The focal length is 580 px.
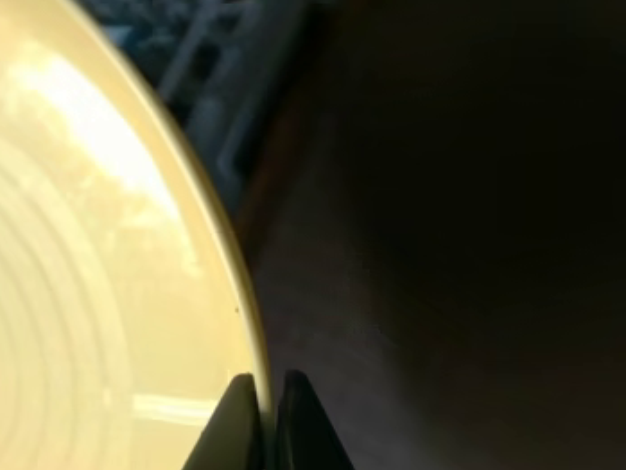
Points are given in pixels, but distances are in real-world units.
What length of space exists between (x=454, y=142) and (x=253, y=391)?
0.972 feet

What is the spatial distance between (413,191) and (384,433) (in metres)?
0.14

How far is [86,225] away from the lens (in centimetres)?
11.9

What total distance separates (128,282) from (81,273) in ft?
0.04

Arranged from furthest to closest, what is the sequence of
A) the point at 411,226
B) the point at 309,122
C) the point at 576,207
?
the point at 309,122 → the point at 411,226 → the point at 576,207

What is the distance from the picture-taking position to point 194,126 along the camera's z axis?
0.37m

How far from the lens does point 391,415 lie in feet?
1.05

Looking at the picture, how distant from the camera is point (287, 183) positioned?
1.318ft

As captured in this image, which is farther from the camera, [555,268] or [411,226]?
[411,226]

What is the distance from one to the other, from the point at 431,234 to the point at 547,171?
0.07 meters

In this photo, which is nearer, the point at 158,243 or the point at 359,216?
the point at 158,243

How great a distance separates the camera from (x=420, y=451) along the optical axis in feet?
1.01

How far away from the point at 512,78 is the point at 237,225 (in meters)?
0.20

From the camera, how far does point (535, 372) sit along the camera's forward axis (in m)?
0.30

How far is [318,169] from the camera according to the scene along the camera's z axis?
1.296 ft

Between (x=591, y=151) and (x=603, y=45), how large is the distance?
0.07 metres

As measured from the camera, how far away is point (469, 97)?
364 millimetres

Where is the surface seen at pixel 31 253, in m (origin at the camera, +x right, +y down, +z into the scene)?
(-0.063, 0.004, 0.126)

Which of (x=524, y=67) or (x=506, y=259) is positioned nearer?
(x=506, y=259)

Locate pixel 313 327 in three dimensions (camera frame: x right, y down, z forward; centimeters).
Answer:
(-0.1, 5.6, 35.8)

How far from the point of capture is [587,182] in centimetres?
31.7

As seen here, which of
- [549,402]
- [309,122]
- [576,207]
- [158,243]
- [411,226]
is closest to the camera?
[158,243]

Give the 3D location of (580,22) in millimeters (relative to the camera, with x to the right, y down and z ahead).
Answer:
(156, -125, 349)
